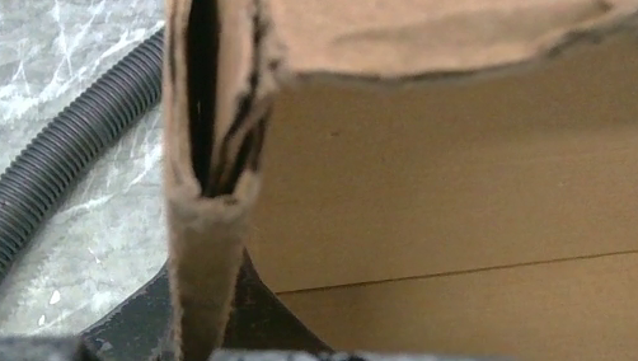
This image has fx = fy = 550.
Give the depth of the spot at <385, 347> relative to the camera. 8.5 in
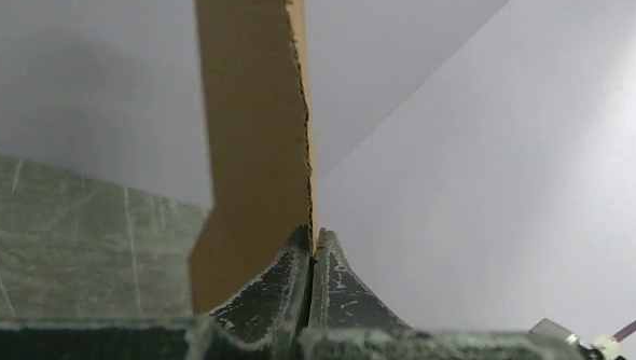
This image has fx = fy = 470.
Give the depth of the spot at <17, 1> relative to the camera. 18.1 in
